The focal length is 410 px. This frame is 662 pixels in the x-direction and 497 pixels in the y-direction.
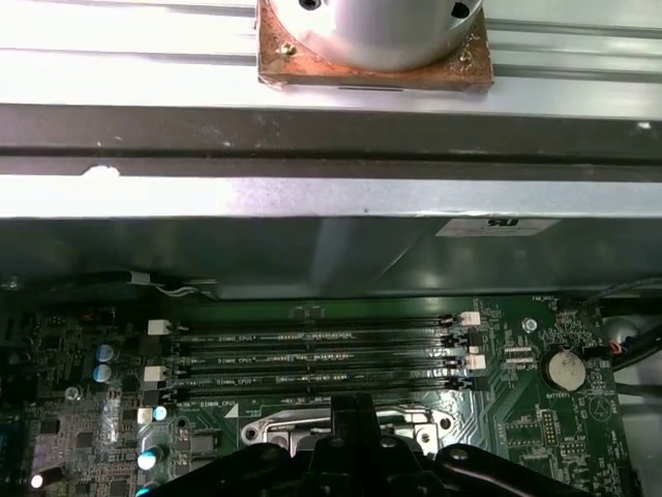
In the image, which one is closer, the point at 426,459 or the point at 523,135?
the point at 523,135

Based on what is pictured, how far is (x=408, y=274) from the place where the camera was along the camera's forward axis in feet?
0.549

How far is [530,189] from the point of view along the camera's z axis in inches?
2.76

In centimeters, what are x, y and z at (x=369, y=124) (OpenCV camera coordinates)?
(0.7, -2.1, 6.9)

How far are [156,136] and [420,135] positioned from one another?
0.141ft

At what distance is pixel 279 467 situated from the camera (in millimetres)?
100

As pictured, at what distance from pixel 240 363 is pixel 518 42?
11.29 inches

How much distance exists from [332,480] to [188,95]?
0.791 ft

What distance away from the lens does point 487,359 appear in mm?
212

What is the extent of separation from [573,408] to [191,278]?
200 millimetres

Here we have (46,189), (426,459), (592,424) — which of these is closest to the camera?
(46,189)

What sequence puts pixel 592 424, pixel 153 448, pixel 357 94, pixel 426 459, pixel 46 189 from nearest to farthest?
pixel 46 189, pixel 426 459, pixel 153 448, pixel 592 424, pixel 357 94

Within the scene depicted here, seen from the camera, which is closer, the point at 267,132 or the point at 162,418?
the point at 267,132

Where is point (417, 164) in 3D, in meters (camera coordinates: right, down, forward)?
(0.015, -0.015, 0.069)

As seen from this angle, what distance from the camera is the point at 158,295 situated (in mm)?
188

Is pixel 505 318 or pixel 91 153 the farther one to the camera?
pixel 505 318

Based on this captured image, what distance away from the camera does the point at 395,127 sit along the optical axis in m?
0.069

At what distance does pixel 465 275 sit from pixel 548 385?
9.0cm

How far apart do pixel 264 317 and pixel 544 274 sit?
5.14 inches

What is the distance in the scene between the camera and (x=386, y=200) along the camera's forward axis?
0.067m

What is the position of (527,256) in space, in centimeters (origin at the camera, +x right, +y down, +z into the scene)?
(6.9, 0.1, 14.2)

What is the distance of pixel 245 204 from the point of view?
6.5cm

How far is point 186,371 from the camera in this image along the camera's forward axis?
19.2 centimetres
